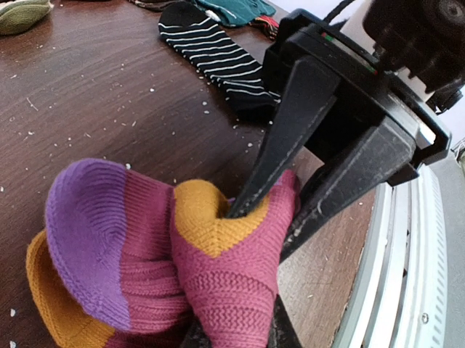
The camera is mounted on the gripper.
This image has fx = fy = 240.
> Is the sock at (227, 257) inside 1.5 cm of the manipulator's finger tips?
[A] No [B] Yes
A
